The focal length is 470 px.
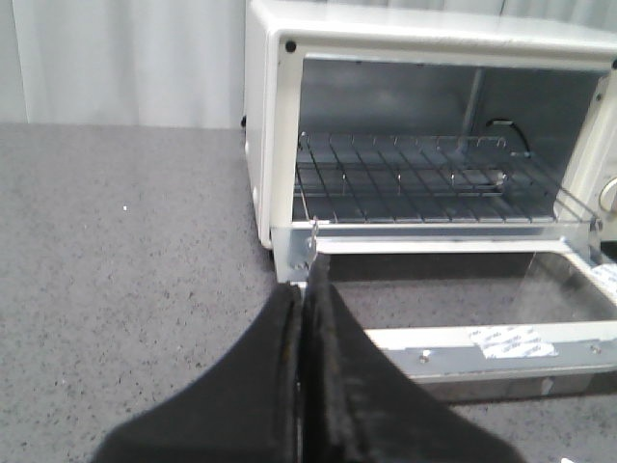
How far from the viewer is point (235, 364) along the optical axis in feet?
0.258

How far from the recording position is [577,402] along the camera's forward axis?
313mm

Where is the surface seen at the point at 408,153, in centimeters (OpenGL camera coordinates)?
(12.8, 7.3, -61.4)

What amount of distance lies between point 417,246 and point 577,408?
158 millimetres

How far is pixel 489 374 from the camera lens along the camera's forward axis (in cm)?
28.7

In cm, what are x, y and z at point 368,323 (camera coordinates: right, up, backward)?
(4.6, -8.8, -36.6)

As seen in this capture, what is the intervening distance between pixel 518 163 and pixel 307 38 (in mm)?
322

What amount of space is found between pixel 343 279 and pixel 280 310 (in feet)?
1.031

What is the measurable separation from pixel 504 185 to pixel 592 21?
0.455 metres

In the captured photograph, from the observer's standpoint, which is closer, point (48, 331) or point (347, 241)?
point (48, 331)

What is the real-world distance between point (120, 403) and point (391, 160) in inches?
16.71

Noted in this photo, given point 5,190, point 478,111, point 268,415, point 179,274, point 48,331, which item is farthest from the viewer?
point 478,111

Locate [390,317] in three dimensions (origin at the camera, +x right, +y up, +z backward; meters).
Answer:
(0.064, -0.085, -0.373)

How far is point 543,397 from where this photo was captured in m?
0.314

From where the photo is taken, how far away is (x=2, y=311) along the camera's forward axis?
0.349m

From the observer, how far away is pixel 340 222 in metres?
0.417

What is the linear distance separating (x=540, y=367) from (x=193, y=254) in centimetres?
29.1

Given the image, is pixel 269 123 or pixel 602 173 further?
pixel 602 173

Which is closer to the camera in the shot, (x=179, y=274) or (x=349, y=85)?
(x=179, y=274)

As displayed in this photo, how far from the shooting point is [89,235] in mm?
449

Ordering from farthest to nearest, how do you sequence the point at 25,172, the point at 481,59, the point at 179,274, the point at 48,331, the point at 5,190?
the point at 25,172
the point at 5,190
the point at 179,274
the point at 481,59
the point at 48,331

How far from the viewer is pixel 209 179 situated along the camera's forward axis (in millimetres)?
584

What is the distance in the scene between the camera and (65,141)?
65.6 cm
